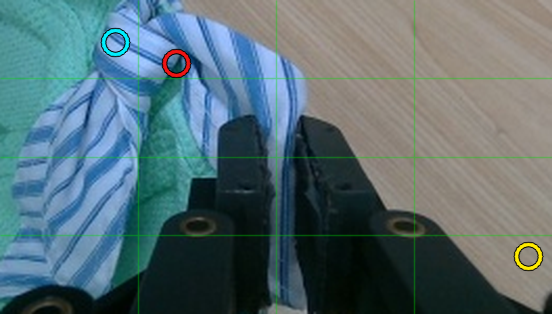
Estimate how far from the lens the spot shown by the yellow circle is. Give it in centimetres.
17.5
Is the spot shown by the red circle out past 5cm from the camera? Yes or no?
Yes.
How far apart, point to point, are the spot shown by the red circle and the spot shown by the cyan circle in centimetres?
1.3
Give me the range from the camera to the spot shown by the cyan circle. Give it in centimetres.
8.9
